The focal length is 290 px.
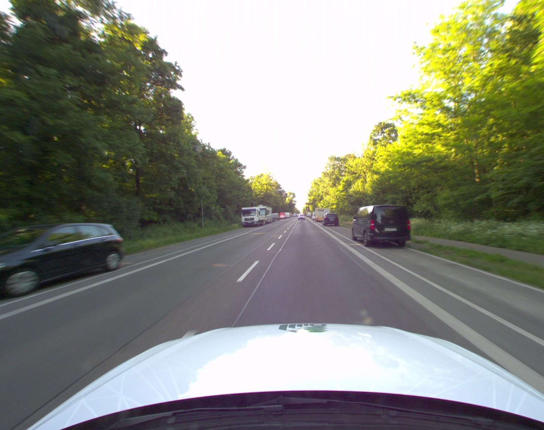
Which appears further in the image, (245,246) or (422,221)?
(422,221)

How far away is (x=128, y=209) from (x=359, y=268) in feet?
63.9

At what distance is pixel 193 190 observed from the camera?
34.8 metres

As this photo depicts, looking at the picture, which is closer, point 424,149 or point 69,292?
point 69,292

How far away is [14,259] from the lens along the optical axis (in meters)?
6.89

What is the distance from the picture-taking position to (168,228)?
1205 inches

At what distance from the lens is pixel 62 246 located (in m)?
7.95

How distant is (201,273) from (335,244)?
305 inches

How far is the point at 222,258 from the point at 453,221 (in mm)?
15000

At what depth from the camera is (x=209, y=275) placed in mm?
7841

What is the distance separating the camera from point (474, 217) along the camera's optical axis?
56.7ft

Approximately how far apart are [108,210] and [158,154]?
714 centimetres

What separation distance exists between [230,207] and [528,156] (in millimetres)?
45135

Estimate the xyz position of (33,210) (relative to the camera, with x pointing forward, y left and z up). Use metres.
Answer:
(16.39, 12.25, 0.25)

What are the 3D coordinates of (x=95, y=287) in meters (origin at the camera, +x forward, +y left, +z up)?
(7.17, 4.02, -1.65)

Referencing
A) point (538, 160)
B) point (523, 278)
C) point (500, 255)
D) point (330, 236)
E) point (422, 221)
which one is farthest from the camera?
point (422, 221)

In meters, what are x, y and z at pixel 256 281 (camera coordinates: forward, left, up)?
(6.71, 0.33, -1.50)

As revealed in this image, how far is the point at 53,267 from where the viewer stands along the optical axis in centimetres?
762

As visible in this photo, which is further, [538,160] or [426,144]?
[426,144]

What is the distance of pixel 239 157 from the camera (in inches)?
2831

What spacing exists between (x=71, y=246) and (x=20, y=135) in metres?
8.17

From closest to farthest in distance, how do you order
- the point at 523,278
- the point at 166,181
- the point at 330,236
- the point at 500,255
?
1. the point at 523,278
2. the point at 500,255
3. the point at 330,236
4. the point at 166,181

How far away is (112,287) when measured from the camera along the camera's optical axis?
7.03 metres
